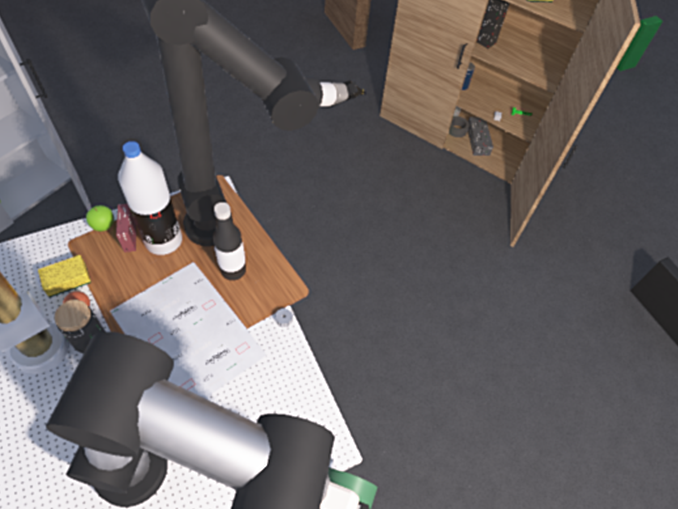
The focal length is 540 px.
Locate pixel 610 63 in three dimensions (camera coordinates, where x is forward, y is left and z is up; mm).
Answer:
(1656, -834, 587)

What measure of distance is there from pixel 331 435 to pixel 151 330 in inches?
26.18

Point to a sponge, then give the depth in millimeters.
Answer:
(64, 276), 1200 millimeters

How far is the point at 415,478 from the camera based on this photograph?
6.155 ft

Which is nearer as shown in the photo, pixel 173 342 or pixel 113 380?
pixel 113 380

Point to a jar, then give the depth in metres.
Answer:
[77, 323], 1.053 metres

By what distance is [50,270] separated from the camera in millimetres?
1207

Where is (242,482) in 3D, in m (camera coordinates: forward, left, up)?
(0.606, 0.106, -0.251)

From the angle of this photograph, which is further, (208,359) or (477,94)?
(477,94)

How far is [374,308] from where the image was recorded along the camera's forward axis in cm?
223.3

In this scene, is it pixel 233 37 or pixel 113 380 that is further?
pixel 233 37

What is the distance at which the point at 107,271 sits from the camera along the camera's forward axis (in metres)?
1.257

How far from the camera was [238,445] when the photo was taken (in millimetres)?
606

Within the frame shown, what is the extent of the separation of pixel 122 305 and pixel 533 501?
149.8 centimetres

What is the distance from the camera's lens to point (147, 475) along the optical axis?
0.989 meters

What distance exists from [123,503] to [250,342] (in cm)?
37.8

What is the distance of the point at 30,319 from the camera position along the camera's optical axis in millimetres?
1009

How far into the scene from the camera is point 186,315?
120.6 centimetres

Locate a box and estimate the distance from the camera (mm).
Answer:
(126, 228), 1240 mm

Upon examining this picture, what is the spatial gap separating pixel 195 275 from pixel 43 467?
1.564ft
